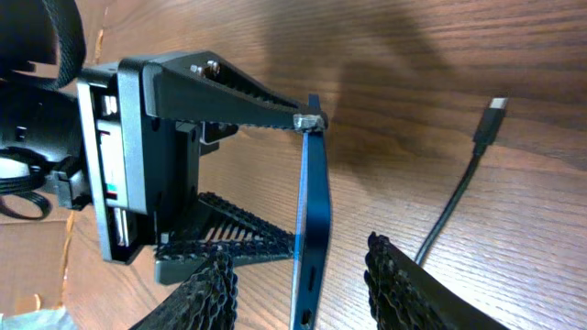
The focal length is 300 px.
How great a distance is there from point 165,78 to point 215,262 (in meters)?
0.069

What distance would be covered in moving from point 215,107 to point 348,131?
14.9cm

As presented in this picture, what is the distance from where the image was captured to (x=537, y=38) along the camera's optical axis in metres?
0.170

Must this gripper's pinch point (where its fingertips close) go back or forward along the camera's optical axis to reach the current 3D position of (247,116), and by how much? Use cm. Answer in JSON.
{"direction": "forward", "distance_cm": 3.0}

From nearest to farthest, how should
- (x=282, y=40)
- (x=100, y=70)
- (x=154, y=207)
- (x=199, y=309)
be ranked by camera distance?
(x=199, y=309) < (x=100, y=70) < (x=154, y=207) < (x=282, y=40)

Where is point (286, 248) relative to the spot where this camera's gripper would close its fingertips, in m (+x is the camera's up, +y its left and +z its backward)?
(-0.015, 0.002, -0.079)

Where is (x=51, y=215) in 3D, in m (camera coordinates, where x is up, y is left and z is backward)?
(-0.126, 0.577, -0.712)

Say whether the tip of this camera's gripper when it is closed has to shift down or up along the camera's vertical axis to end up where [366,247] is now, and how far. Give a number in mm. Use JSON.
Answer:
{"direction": "down", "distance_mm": 29}

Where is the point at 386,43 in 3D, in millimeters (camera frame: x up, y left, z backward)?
(94, -75, -231)

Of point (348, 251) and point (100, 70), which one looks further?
point (348, 251)

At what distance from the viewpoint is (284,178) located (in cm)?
28.7

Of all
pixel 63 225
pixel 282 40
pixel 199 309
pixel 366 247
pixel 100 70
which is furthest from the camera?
pixel 63 225

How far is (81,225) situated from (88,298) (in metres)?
0.166

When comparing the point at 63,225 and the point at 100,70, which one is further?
the point at 63,225

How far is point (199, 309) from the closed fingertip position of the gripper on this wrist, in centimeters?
3.3

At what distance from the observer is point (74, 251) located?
682 millimetres

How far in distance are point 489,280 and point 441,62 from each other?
143 mm

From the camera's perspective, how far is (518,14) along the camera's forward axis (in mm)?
177

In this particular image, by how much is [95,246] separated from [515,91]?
711 millimetres

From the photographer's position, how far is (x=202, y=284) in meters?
0.074

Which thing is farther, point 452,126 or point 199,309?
point 452,126

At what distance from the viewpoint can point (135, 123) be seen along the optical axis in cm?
11.5

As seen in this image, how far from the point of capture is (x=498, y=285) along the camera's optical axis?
172 millimetres

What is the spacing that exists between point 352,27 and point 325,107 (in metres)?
0.071

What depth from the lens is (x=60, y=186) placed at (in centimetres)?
13.5

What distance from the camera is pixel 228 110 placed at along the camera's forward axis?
4.78 inches

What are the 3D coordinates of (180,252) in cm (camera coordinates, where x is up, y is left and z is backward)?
(-4.7, 5.9, -15.8)
